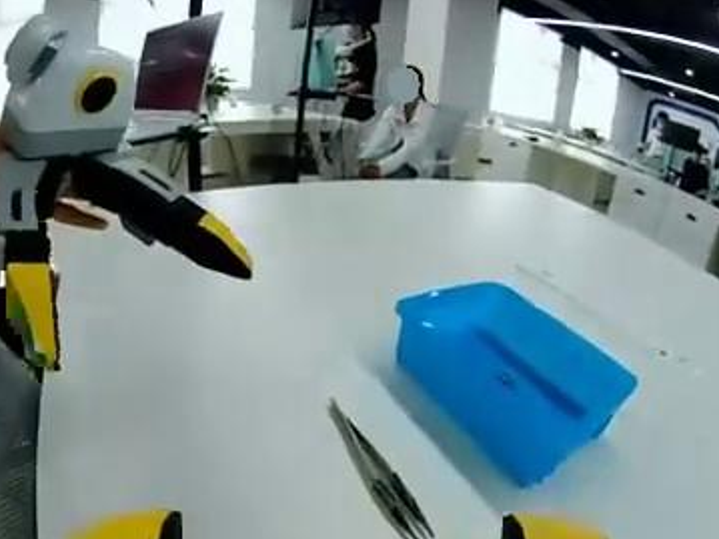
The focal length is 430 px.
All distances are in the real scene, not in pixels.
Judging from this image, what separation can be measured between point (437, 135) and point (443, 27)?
2.062m

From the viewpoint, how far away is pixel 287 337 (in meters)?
0.358

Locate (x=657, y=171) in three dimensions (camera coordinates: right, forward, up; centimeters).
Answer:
(363.2, 416.8, 133.8)

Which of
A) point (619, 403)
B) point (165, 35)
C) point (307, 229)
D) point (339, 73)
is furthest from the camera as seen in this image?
point (339, 73)

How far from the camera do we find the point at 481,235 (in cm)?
67.9

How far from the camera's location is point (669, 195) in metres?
2.048

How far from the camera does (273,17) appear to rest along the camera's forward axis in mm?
3731

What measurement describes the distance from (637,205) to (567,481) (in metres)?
2.626

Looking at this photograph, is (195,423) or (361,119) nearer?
(195,423)

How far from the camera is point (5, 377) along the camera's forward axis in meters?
0.227

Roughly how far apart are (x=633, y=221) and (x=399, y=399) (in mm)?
2638

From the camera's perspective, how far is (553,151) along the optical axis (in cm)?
294.4

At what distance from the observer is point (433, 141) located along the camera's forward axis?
96.51 inches

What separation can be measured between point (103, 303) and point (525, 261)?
55.3 cm

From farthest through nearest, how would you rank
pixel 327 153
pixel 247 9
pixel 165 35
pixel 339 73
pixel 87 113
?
pixel 247 9 > pixel 327 153 > pixel 339 73 > pixel 165 35 > pixel 87 113

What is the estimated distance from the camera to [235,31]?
143.55 inches

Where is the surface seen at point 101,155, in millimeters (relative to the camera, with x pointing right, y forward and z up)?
(-157, 220, 76)

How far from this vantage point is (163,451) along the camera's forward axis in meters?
0.228

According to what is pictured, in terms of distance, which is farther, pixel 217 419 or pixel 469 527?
pixel 217 419

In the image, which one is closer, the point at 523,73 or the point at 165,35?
the point at 165,35

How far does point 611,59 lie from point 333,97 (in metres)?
5.733

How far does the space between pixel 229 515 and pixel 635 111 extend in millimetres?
7673

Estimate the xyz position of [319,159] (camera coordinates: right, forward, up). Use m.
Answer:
(-0.230, 2.430, 0.652)
